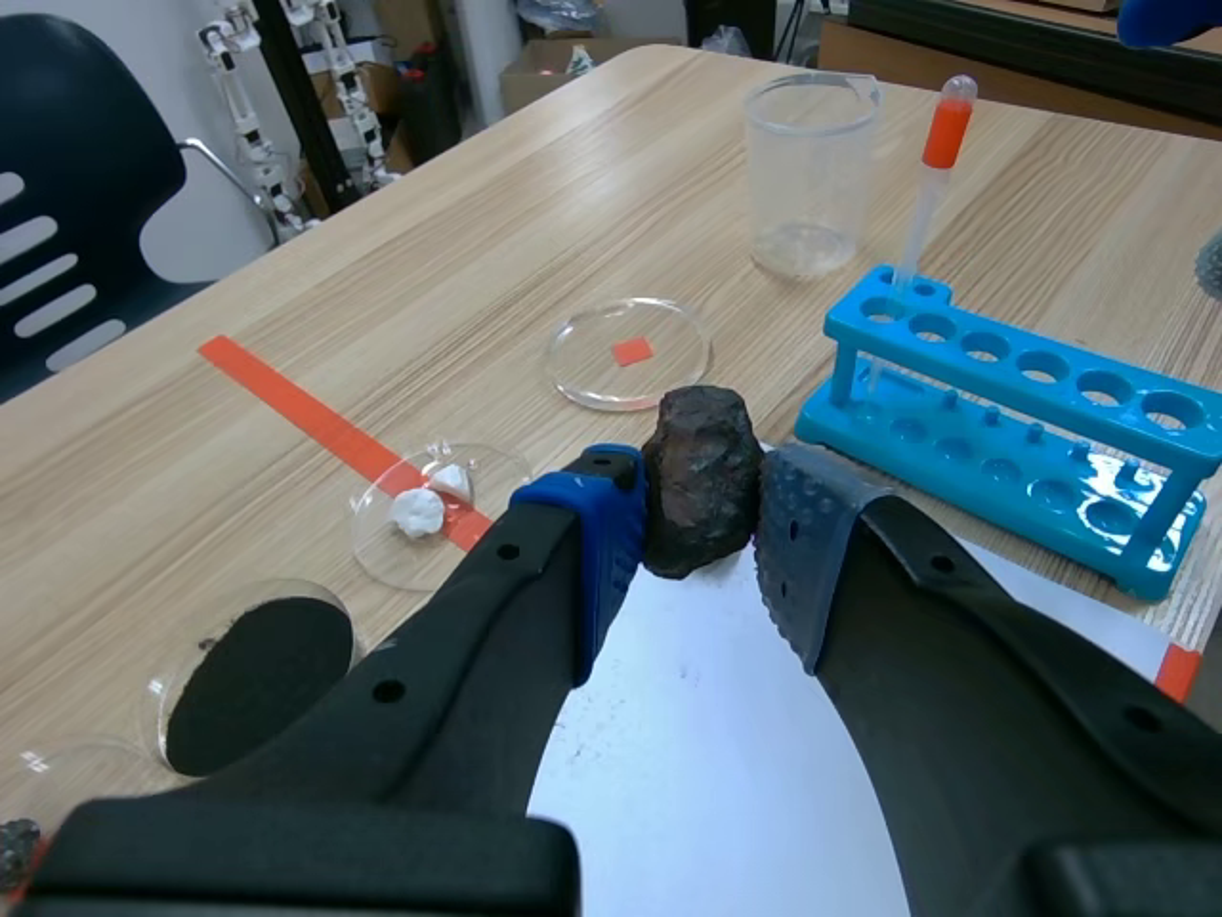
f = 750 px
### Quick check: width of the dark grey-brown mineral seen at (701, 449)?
0.8 in

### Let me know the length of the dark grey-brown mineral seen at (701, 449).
1.3 in

